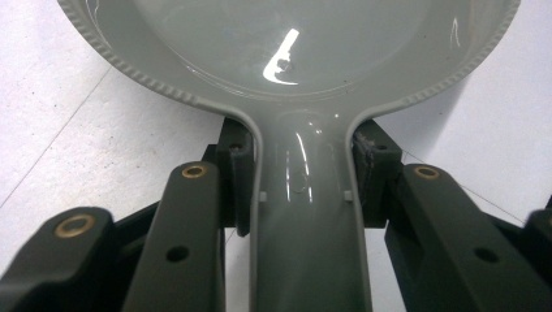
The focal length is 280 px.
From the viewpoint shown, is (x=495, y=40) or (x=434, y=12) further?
(x=434, y=12)

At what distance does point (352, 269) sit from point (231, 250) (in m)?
0.059

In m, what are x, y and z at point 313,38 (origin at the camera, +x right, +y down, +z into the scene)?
(0.016, -0.052, 0.123)

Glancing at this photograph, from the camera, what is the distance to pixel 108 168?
0.126 meters

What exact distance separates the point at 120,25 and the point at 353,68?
93 mm

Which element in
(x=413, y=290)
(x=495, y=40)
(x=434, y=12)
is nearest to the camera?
(x=413, y=290)

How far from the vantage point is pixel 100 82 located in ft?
0.438

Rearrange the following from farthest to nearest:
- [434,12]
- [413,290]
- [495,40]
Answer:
[434,12]
[495,40]
[413,290]

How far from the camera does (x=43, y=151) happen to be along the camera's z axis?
12.7cm

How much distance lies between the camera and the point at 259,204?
0.081m

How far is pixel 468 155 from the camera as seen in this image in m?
0.126

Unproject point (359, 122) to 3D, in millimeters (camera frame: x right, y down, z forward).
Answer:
(27, -11, 91)

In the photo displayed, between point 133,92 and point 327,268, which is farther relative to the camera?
point 133,92

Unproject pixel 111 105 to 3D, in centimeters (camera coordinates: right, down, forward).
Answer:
(-7.7, -2.4, 13.1)

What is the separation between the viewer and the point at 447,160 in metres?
0.126

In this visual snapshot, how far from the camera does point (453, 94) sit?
0.131m

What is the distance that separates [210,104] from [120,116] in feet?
0.218

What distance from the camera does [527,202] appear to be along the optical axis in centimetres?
12.2

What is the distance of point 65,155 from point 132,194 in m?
0.037

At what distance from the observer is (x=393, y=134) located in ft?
0.418

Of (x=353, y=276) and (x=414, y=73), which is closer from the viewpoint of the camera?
(x=353, y=276)

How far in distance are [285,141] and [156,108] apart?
0.071 meters

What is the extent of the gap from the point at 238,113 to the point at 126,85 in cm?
7.6
